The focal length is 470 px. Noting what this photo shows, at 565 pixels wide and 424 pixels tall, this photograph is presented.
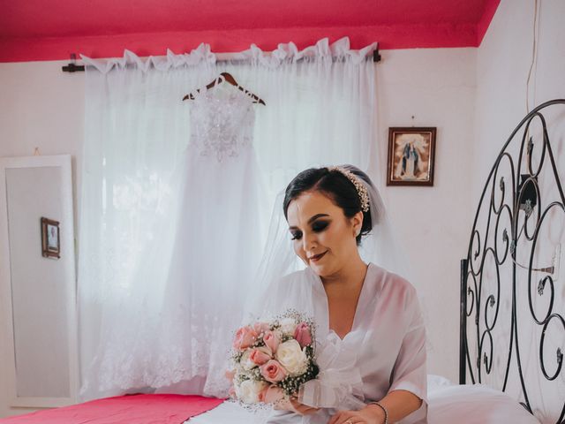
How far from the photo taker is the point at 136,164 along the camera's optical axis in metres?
3.08

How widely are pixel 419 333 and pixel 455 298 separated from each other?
1459 mm

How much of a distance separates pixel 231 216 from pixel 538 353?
72.1 inches

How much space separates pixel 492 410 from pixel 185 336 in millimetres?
1817

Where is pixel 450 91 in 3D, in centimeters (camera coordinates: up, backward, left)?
(76, -293, -106)

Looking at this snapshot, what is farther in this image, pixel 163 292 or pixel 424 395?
pixel 163 292

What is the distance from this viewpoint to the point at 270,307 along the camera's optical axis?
5.59 ft

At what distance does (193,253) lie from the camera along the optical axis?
291cm

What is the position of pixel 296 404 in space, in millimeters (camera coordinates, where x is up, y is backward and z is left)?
(-544, -1323, -39)

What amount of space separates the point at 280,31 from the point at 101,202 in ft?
5.36

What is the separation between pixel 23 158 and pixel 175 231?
4.17 feet

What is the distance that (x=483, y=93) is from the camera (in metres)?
2.72

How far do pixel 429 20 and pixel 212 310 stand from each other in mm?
2259

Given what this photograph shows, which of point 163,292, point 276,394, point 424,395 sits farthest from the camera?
point 163,292

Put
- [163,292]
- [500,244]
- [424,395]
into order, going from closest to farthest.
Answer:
[424,395], [500,244], [163,292]

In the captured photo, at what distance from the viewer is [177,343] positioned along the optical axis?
2.82m

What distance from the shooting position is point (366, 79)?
2934mm

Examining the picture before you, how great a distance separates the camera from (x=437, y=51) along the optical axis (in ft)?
9.67

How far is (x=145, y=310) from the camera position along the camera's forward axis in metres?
2.94

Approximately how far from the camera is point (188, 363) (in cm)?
283

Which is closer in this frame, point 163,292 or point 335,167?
point 335,167

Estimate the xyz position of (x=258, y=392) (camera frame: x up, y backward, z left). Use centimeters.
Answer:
(-49, -126, 7)
